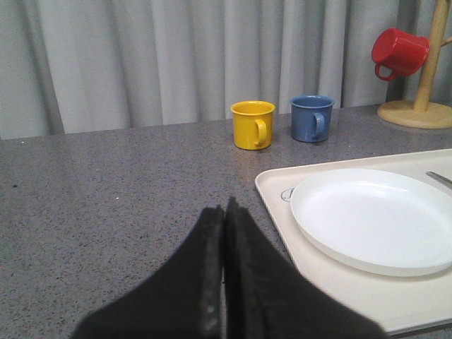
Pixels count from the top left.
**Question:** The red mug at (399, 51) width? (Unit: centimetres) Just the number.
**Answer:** 9

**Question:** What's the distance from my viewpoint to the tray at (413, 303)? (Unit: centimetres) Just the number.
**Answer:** 29

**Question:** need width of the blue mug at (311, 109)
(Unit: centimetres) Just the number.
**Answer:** 6

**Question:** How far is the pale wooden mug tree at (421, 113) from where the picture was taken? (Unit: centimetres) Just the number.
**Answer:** 70

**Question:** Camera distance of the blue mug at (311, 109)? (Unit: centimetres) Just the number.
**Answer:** 58

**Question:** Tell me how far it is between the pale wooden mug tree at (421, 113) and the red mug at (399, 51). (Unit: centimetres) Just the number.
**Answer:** 15

